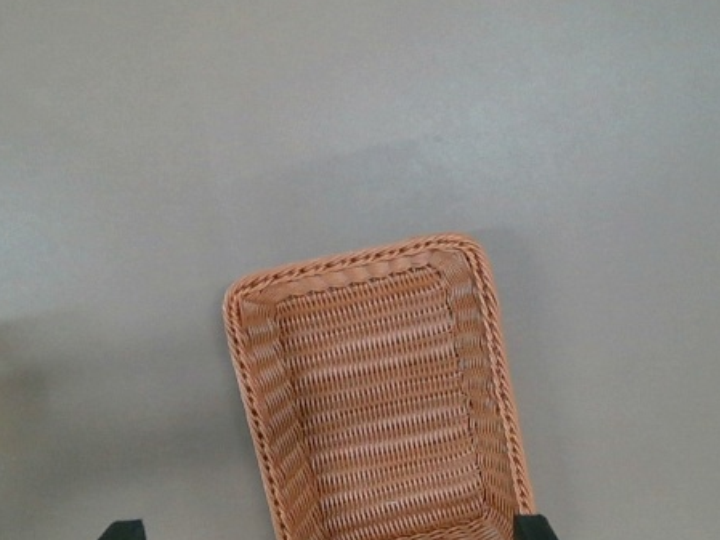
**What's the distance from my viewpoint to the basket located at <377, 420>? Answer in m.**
Estimated at 0.62 metres.

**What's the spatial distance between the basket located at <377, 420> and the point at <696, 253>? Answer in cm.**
~35 centimetres

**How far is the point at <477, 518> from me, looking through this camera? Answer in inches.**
The point at <477, 518> sits about 25 inches away.

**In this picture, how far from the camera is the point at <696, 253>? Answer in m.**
Its depth is about 0.60 metres.

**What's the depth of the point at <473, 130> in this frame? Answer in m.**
It's about 0.60 metres away.

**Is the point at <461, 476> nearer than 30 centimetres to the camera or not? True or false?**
false

